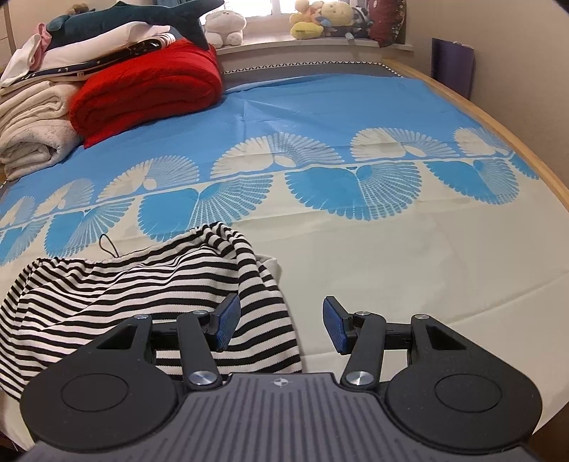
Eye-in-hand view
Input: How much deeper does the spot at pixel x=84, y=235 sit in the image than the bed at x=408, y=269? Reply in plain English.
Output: About 11.8 cm.
